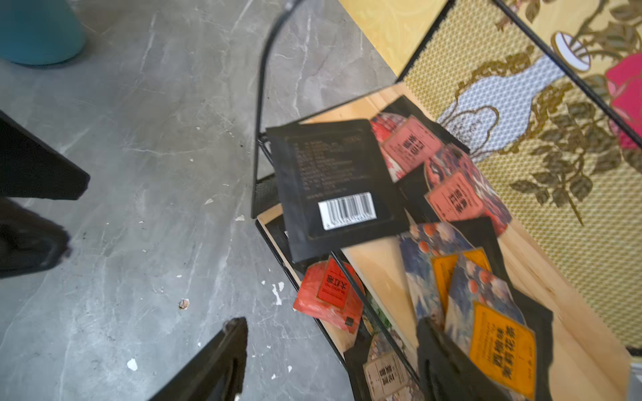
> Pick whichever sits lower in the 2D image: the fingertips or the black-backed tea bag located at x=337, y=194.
the fingertips
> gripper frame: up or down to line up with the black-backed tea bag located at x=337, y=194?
up
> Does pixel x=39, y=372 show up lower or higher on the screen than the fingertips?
lower
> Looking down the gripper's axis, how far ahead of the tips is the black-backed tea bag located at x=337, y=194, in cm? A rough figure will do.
7
